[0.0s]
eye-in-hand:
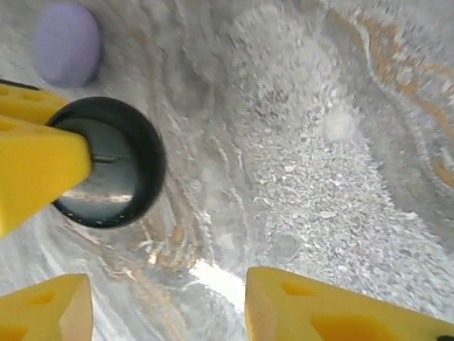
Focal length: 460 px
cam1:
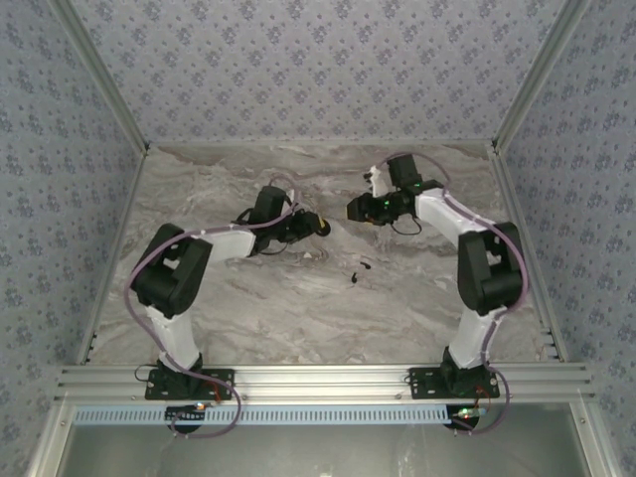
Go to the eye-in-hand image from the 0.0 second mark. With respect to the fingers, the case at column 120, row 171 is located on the left.
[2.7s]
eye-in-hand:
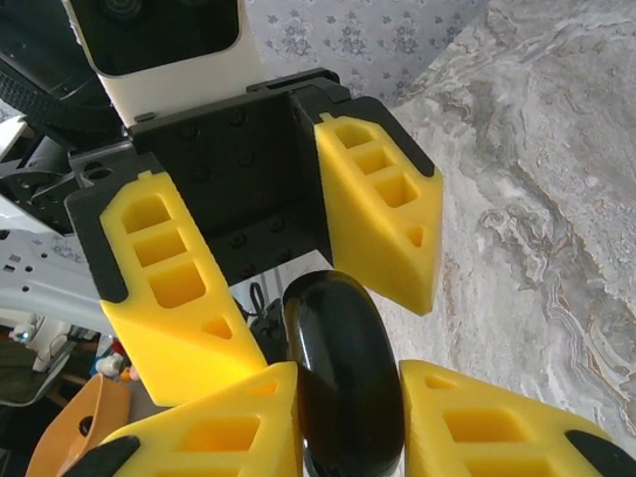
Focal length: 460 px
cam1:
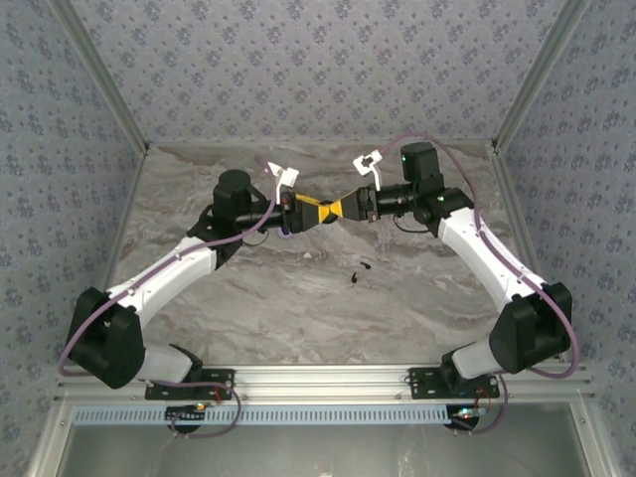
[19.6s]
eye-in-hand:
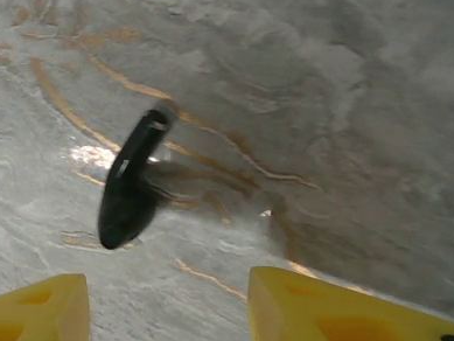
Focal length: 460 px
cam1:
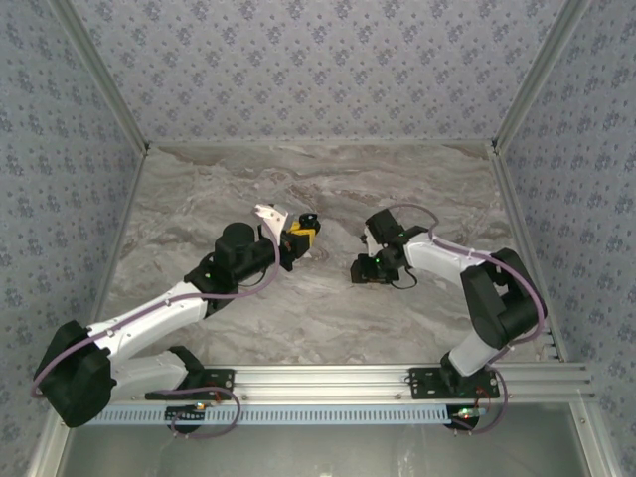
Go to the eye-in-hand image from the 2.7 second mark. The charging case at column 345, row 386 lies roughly 1cm from the fingertips.
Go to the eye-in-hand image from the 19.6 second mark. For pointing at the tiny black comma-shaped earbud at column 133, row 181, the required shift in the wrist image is up.
